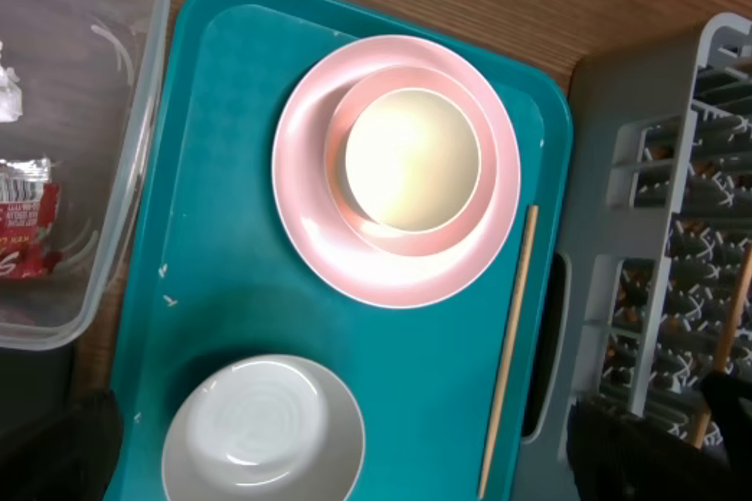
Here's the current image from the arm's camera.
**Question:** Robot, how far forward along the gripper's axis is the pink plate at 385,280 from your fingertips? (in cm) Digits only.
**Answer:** 21.9

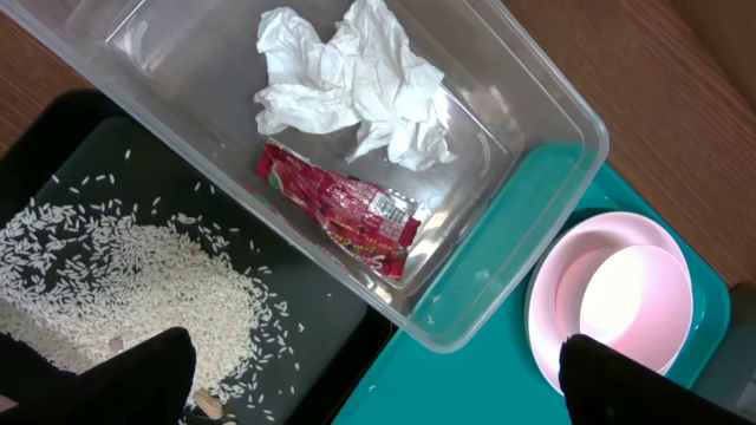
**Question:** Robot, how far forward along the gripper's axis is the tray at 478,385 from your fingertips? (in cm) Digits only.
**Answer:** 17.8

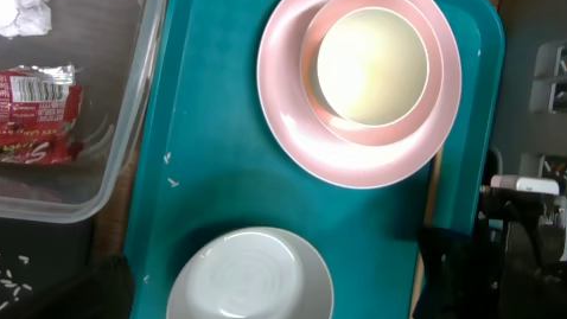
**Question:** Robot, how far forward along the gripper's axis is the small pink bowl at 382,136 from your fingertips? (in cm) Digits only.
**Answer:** 20.0

